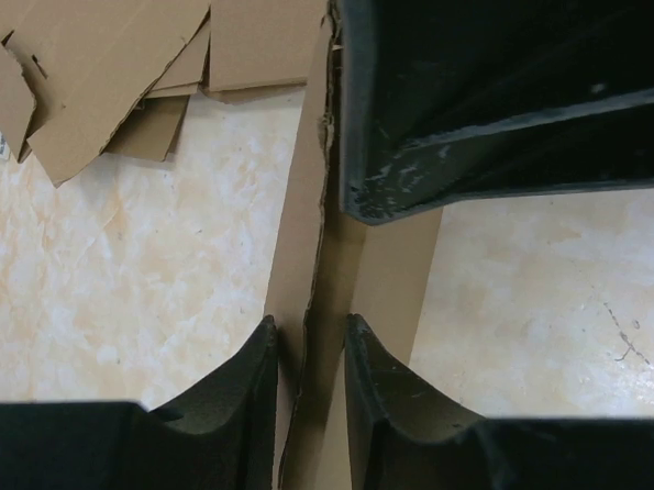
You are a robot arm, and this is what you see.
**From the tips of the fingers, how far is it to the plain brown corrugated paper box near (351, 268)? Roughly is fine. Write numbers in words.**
two centimetres

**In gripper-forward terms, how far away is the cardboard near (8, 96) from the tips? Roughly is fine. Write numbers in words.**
twenty-six centimetres

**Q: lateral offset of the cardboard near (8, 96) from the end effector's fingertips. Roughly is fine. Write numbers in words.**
left: twenty-five centimetres

